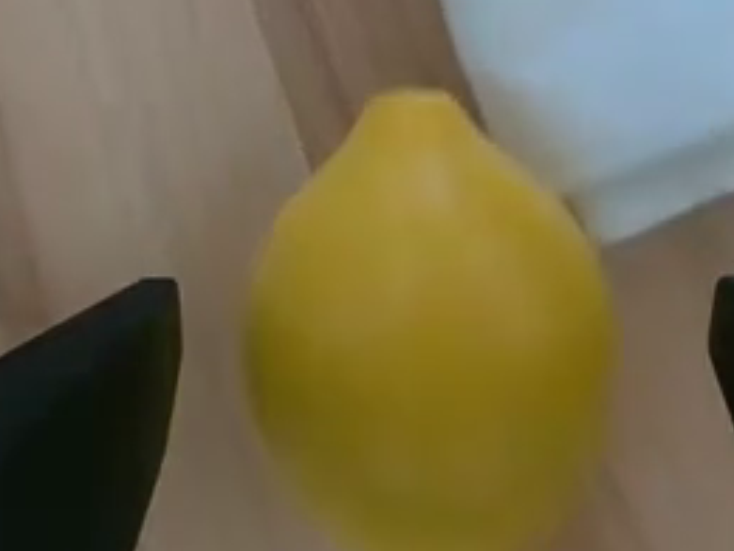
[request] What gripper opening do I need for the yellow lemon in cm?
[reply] 5.0 cm.
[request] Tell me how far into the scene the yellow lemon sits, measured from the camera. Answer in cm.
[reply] 10.5 cm.
